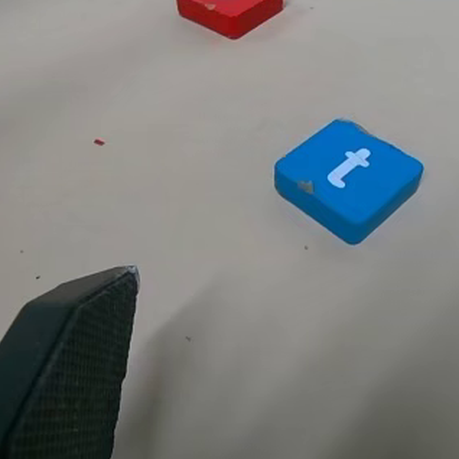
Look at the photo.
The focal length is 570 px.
width of the blue block in centimetres? Digits only.
=> 3.0
